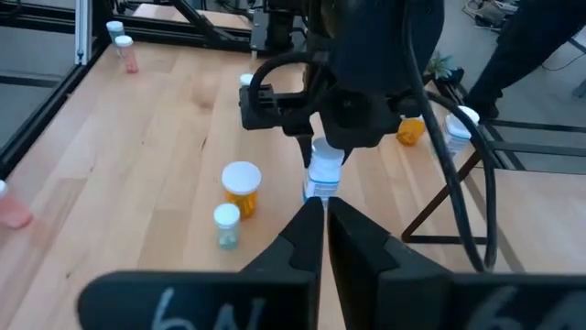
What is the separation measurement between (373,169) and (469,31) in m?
3.79

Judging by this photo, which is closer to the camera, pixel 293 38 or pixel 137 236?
pixel 137 236

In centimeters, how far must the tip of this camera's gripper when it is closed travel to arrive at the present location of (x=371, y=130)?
14.0

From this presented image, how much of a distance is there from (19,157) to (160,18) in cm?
45.7

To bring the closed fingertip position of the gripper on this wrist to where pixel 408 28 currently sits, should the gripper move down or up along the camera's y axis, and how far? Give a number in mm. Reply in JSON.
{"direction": "up", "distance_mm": 92}

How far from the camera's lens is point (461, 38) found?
3.19 metres

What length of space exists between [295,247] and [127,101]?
1.747 ft

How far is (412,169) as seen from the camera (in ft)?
1.59

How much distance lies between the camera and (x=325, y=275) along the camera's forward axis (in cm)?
34.5

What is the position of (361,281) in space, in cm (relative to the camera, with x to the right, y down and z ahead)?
(1.6, 2.7, 6.8)

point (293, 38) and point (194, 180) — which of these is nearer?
point (194, 180)

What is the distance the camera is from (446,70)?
573 mm

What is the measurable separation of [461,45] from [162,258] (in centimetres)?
359.5

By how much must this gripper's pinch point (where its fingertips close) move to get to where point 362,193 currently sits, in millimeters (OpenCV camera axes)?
(91, 26, 327)

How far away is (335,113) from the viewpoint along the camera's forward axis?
0.24m

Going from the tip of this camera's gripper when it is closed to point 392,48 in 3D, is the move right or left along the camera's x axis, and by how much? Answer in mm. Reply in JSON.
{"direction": "right", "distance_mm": 47}

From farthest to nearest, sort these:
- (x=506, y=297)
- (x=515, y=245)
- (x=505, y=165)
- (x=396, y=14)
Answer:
(x=505, y=165), (x=515, y=245), (x=396, y=14), (x=506, y=297)

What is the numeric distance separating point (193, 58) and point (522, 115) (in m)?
2.66

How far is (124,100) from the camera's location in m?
0.50

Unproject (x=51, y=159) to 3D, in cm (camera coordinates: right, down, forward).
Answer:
(-33.1, -0.5, 40.0)

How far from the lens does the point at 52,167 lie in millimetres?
392

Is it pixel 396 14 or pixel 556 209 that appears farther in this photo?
pixel 556 209

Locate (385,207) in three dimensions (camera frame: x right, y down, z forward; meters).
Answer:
(0.133, 0.063, 0.424)

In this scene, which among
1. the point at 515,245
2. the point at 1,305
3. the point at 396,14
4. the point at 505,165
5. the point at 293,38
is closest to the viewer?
the point at 396,14

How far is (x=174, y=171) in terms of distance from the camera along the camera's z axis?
41.4 cm

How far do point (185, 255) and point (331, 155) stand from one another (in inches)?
7.97

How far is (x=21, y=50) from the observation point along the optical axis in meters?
2.06
